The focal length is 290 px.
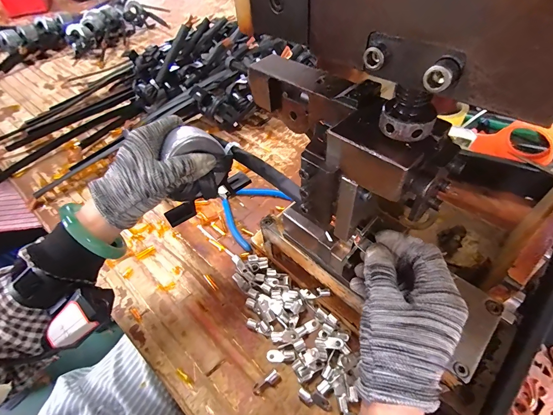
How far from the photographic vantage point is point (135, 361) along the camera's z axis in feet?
1.39

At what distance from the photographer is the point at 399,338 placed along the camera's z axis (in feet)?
0.61

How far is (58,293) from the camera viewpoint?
27.0 centimetres

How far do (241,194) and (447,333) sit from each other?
359mm

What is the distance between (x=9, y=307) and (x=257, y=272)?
24.9 cm

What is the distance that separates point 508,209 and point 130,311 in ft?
1.80

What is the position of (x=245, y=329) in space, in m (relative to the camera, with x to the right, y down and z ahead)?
(-0.037, 0.146, 0.345)

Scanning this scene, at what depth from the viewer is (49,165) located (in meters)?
0.58

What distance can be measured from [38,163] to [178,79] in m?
0.33

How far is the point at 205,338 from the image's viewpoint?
1.121ft

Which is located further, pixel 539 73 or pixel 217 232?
pixel 217 232

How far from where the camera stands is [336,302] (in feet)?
1.12

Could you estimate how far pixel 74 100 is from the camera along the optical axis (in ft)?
2.31

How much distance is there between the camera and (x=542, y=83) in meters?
0.10

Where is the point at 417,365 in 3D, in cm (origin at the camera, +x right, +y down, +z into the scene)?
(8.8, 9.8, 17.8)

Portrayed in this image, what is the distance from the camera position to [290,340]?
0.32 meters

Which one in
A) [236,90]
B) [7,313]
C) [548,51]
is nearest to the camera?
[548,51]

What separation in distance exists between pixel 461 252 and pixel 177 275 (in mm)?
380

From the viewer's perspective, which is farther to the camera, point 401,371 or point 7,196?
point 7,196

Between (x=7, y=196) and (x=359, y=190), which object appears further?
(x=7, y=196)

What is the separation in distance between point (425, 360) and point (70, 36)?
120.2cm

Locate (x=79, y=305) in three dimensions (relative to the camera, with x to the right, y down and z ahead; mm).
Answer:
(-177, 88, 258)

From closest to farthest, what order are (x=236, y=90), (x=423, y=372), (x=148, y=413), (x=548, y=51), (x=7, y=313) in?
(x=548, y=51)
(x=423, y=372)
(x=7, y=313)
(x=148, y=413)
(x=236, y=90)
